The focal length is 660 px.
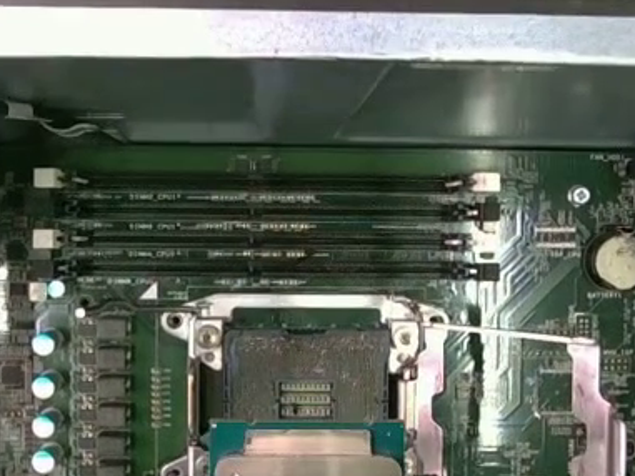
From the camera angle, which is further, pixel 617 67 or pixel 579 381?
pixel 579 381

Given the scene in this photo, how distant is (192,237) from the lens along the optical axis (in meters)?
0.232

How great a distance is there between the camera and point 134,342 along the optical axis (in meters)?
0.231

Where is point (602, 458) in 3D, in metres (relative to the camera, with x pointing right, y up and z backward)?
(0.081, -0.063, -0.194)

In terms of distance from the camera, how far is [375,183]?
0.779 ft

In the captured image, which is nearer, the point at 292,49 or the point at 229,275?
the point at 292,49

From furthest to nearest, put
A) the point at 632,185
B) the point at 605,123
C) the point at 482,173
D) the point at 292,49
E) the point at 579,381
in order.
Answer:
1. the point at 632,185
2. the point at 482,173
3. the point at 579,381
4. the point at 605,123
5. the point at 292,49

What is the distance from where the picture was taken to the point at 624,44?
0.092 m

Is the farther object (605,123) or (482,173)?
(482,173)

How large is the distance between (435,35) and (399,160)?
14.9cm

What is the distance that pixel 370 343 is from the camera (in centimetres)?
23.7

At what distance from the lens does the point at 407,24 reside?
8.9 centimetres

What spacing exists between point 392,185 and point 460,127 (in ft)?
0.151

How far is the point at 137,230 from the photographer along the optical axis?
0.230m

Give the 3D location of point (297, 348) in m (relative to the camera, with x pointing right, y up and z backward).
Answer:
(-0.007, -0.039, -0.235)

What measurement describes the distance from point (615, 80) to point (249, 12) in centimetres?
5.9

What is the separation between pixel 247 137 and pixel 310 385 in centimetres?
9.0

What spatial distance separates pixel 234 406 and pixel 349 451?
0.299 feet

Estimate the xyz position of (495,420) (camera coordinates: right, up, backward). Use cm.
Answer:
(6.5, -6.7, -24.5)

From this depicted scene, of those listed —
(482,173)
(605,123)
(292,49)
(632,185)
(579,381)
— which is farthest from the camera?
(632,185)

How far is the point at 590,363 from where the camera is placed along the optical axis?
196mm

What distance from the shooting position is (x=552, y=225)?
0.808 feet
